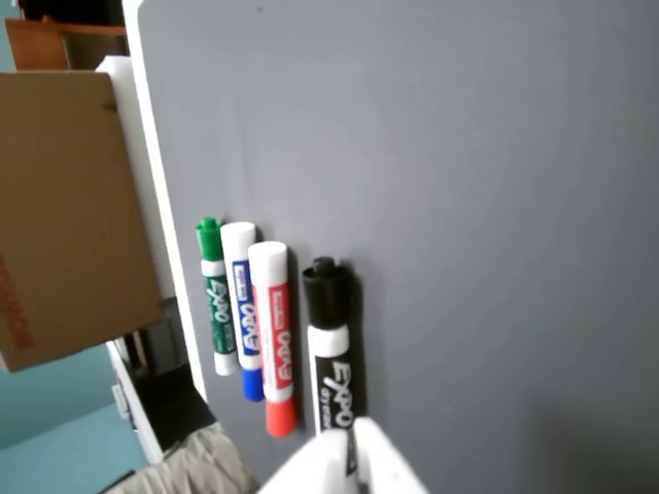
Estimate the distance from the camera to the red marker seen at column 266, row 256. [cm] Leave out the unit. 16.9
The green marker seen at column 213, row 270 and the blue marker seen at column 239, row 236: which of them is farther from the lens? green marker
If I'm looking through this camera, how far away is the cardboard box seen at column 78, row 288 (cm)? Leave out the unit. 57.1
